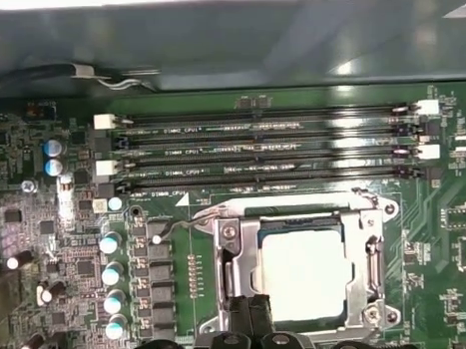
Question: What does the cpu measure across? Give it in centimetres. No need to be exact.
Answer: 5

